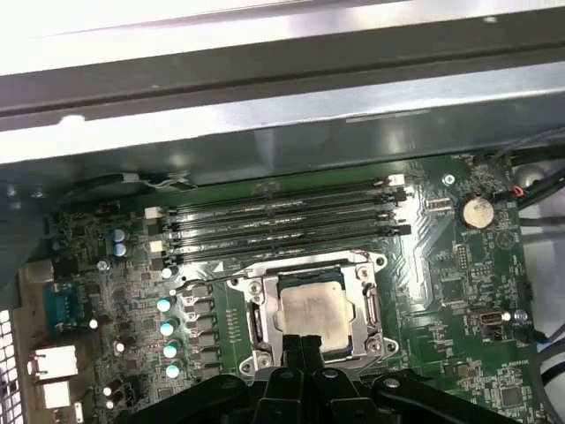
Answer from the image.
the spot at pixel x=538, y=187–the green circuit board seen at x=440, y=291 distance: 10 centimeters
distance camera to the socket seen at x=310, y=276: 22 centimeters
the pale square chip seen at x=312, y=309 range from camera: 22 centimeters
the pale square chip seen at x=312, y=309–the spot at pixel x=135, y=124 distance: 17 centimeters
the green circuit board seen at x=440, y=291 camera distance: 23 centimeters
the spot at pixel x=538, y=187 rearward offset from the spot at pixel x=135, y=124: 16 centimeters
